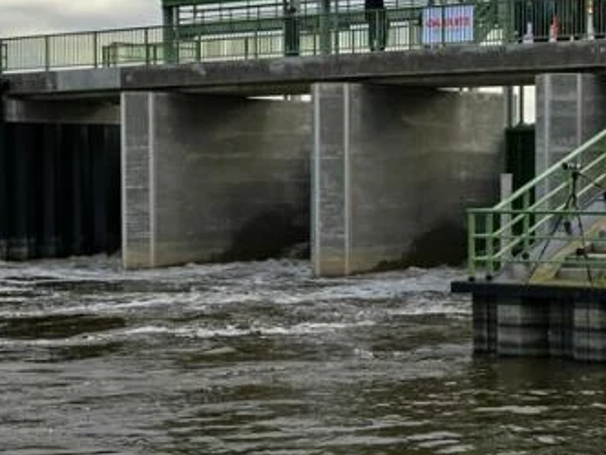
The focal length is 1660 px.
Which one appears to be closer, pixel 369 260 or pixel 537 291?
pixel 537 291

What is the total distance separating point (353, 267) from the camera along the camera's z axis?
39.7 m

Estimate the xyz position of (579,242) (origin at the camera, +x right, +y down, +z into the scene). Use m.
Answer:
(3.88, 0.21, 23.46)

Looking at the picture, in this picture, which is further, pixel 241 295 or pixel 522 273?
pixel 241 295

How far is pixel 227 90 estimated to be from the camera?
4323 centimetres

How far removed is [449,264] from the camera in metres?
42.9

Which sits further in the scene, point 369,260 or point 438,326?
point 369,260

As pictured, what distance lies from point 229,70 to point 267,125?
574 cm

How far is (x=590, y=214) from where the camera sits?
2255cm

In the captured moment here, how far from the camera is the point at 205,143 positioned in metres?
44.8

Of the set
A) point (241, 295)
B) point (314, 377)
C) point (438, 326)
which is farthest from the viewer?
point (241, 295)

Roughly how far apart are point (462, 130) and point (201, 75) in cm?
715

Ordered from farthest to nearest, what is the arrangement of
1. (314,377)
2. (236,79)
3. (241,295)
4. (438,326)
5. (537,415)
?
(236,79) → (241,295) → (438,326) → (314,377) → (537,415)

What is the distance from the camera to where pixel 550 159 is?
116 feet

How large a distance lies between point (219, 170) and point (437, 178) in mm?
6303

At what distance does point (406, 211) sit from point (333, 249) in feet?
9.35

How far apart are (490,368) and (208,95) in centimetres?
2440

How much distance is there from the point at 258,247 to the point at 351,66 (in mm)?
8869

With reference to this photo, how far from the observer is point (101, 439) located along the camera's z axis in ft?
53.6

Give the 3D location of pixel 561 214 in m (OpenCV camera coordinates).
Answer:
(3.51, -0.17, 22.74)

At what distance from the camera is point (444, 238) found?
42742mm

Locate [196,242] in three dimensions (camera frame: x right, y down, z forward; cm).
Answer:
(-285, 39, 4442)

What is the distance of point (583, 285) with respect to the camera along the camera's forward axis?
22.0 metres
